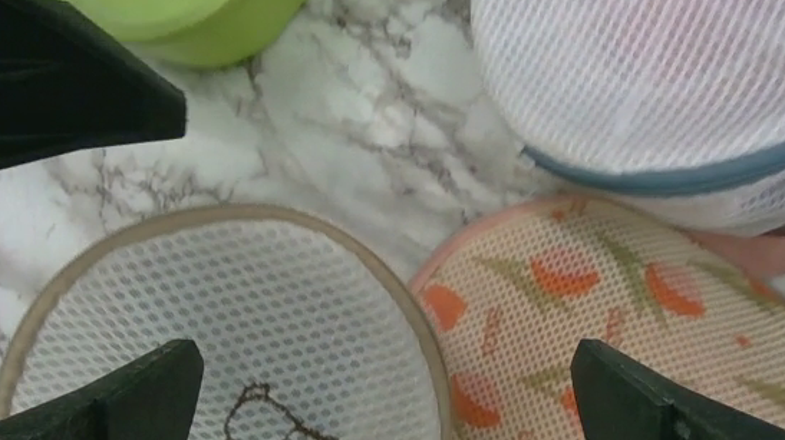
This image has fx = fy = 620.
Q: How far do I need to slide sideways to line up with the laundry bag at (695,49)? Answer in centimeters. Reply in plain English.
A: Taken left-right from the claw, the laundry bag at (695,49) is located 10.5 centimeters right.
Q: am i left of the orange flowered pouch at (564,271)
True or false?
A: True
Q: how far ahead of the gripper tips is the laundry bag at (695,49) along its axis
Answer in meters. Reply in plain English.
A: Along the gripper's pointing direction, the laundry bag at (695,49) lies ahead of the fingertips by 0.112 meters.
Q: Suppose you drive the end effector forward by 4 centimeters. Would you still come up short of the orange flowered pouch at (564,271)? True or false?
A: True
